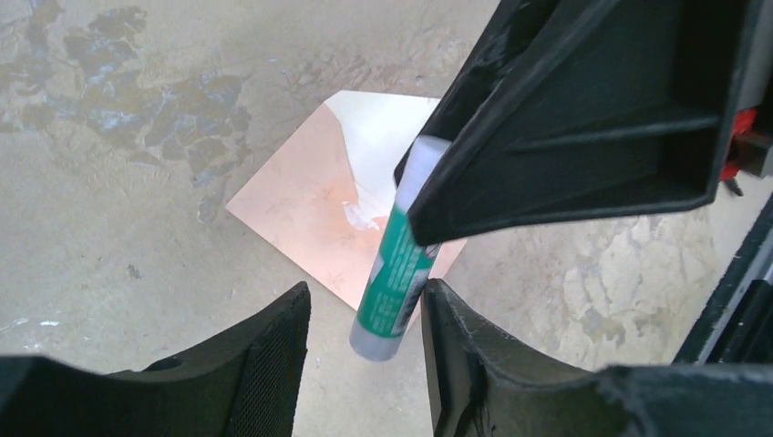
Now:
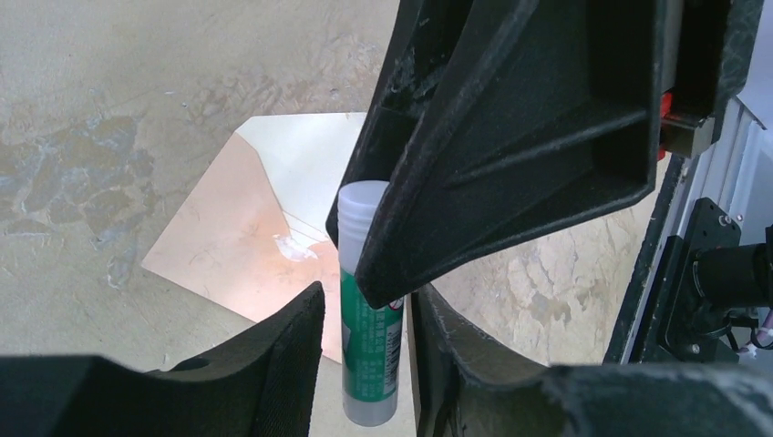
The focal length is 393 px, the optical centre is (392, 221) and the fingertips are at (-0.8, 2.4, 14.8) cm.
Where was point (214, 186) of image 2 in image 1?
[298, 148]
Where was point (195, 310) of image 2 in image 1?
[263, 256]
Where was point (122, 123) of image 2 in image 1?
[230, 81]
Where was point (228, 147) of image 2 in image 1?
[315, 115]
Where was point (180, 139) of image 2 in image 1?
[275, 102]
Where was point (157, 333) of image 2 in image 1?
[228, 269]
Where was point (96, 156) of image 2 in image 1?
[205, 106]
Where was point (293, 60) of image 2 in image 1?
[386, 44]
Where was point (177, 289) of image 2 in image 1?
[251, 234]
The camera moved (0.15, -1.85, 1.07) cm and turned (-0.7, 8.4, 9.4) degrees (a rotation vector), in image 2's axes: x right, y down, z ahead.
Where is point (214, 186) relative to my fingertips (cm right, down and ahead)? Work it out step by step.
In image 1: (298, 148)
Lens distortion: small
Without the rotation = (298, 148) rotated by (0.7, -8.4, -9.4) degrees = (222, 161)
Disparity in y = 161 - 186 = -25 px
Pixels from centre = 161 - 221 = -60 px
Depth = (focal length · move down - pixels from centre · move ahead) / disparity = (393 · (-1.85) - (-60) · 1.07) / (-25) = (-727.05 - (-64.2)) / (-25) = -662.85 / (-25) = 26.5 cm
Right of the camera = (x - centre x) · depth / focal length = (214 - 392) · 26.5 / 393 = -12.0 cm
Down from the camera = (y - centre y) · depth / focal length = (186 - 221) · 26.5 / 393 = -2.4 cm
Offset = (right, down, depth) - fingertips = (-12.0, -2.4, 26.5) - (-0.8, 2.4, 14.8) = (-11.2, -4.8, 11.7) cm
Would the fingertips close on that exact spot? no
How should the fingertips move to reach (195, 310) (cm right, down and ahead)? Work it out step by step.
In image 1: (263, 256)
Lens distortion: small
Without the rotation = (263, 256) rotated by (0.7, -8.4, -9.4) degrees = (204, 280)
Disparity in y = 280 - 310 = -30 px
Pixels from centre = 280 - 221 = 59 px
Depth = (focal length · move down - pixels from centre · move ahead) / disparity = (393 · (-1.85) - 59 · 1.07) / (-30) = (-727.05 - 63.13) / (-30) = -790.18 / (-30) = 26.3 cm
Right of the camera = (x - centre x) · depth / focal length = (195 - 392) · 26.3 / 393 = -13.2 cm
Down from the camera = (y - centre y) · depth / focal length = (310 - 221) · 26.3 / 393 = 6.0 cm
Offset = (right, down, depth) - fingertips = (-13.2, 6.0, 26.3) - (-0.8, 2.4, 14.8) = (-12.4, 3.6, 11.5) cm
Would the fingertips close on that exact spot? no
